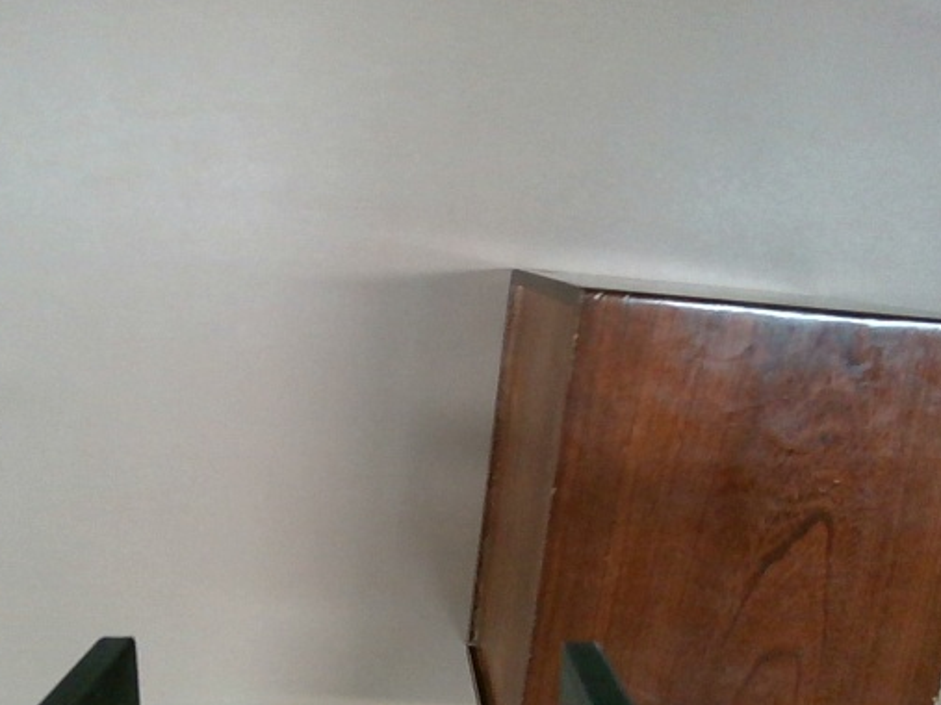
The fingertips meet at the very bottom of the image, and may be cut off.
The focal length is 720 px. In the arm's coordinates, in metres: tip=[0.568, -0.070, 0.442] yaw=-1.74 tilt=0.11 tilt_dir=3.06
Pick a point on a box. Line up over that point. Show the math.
Box: at (734, 548)
Going straight down, the gripper lands at: (375, 376)
Error right in the picture ≈ 0.208 m
Error up in the picture ≈ -0.071 m
Picture right, in the arm's axes = (cos(yaw), sin(yaw)) = (cos(-1.74), sin(-1.74)) = (-0.168, -0.986)
Picture up, in the arm's axes = (-sin(yaw), cos(yaw)) = (0.986, -0.168)
Move = error right · picture right + error up · picture up = 0.208 · (-0.168, -0.986) + (-0.071) · (0.986, -0.168) = (-0.105, -0.193) m
Target = tip + move = (0.568, -0.070) + (-0.105, -0.193) = (0.463, -0.263) m
Distance to move = √((-0.105)² + (-0.193)²) = 0.220 m
Lined up before the move (within 0.02 m)? 0.220 ≥ 0.02, so no
